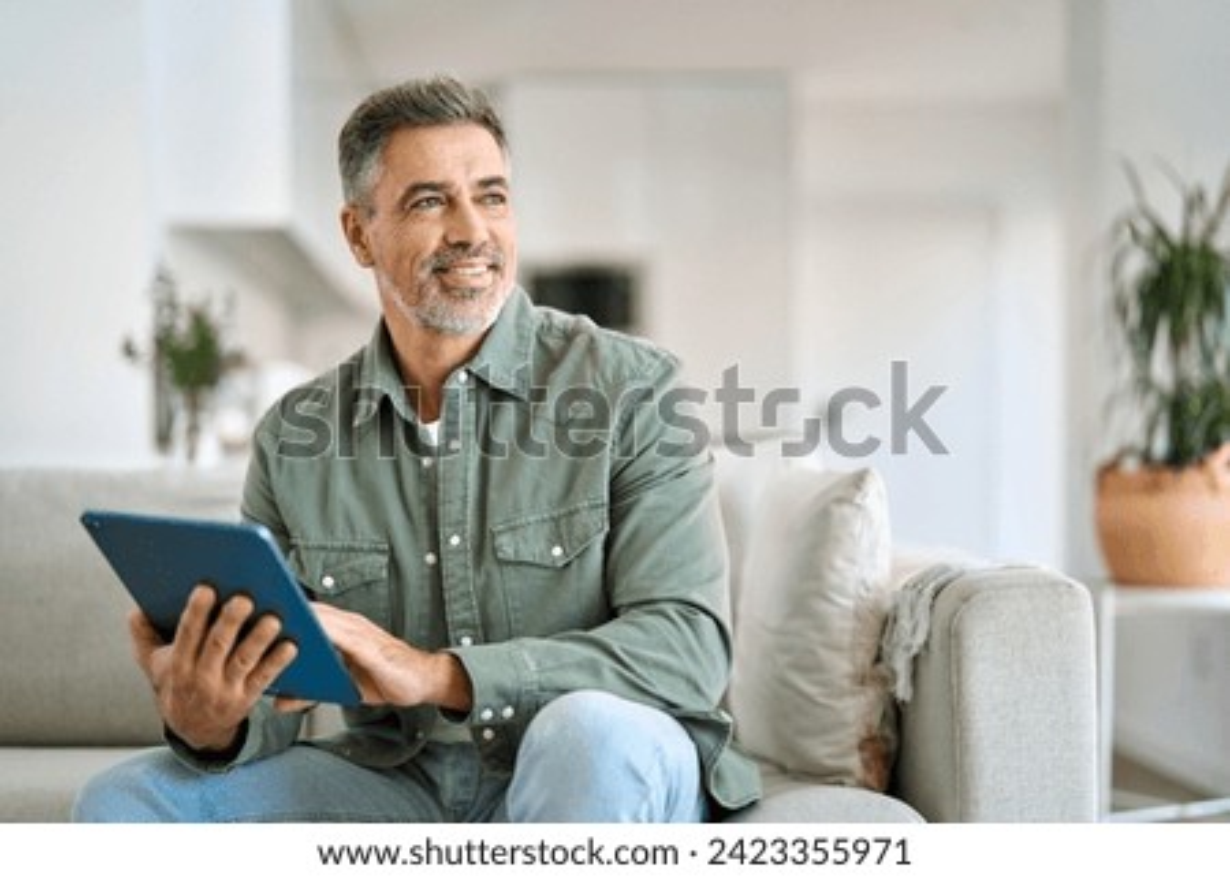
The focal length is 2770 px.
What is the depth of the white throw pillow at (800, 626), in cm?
286.1
